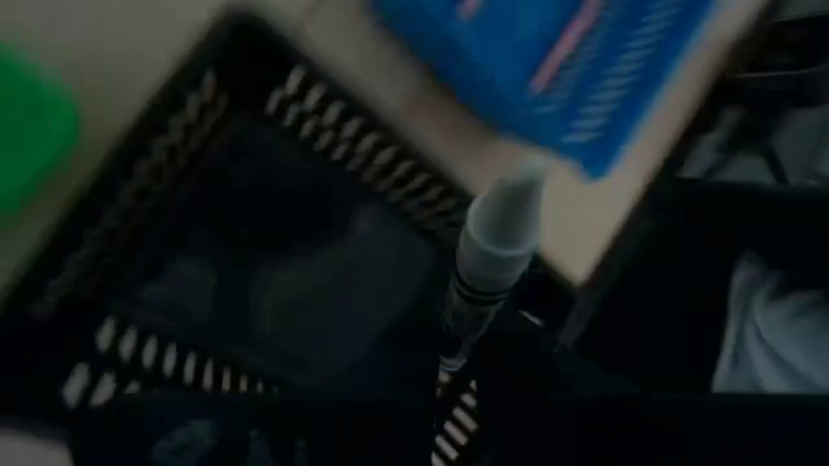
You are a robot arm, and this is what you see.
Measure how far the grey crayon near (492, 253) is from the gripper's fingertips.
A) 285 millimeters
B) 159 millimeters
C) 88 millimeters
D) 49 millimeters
D

